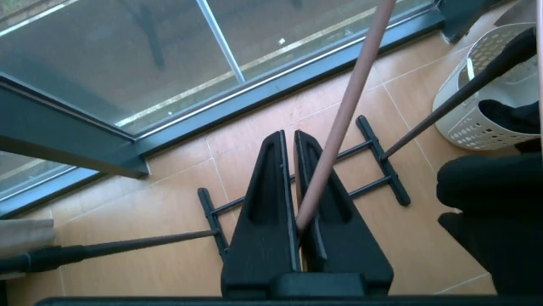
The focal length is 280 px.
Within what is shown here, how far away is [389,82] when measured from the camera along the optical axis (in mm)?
1200

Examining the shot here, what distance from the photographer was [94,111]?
100.4 centimetres

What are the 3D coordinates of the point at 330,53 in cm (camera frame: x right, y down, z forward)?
(28.8, -43.1, 124.3)

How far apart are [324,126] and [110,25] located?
0.838m

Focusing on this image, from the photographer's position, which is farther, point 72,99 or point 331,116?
point 331,116

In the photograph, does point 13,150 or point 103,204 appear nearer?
point 13,150

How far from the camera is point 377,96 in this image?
3.914 feet

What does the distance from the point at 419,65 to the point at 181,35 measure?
3.266ft

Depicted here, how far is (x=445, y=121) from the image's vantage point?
103.6cm

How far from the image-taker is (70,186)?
124.6 cm

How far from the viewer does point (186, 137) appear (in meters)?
1.258

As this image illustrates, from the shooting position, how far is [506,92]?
3.566 ft

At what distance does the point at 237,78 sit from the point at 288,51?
25.1cm

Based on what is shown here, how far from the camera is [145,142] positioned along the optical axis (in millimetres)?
1249

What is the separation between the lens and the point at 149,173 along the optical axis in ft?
4.138

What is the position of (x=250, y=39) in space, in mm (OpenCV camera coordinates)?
(-59, -413, 1037)

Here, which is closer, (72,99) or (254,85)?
(72,99)

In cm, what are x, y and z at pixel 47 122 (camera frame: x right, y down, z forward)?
(-62.2, -7.6, 78.1)

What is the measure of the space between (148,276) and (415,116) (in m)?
1.299

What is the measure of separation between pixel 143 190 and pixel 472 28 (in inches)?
64.19

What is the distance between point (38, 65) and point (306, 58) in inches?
37.73
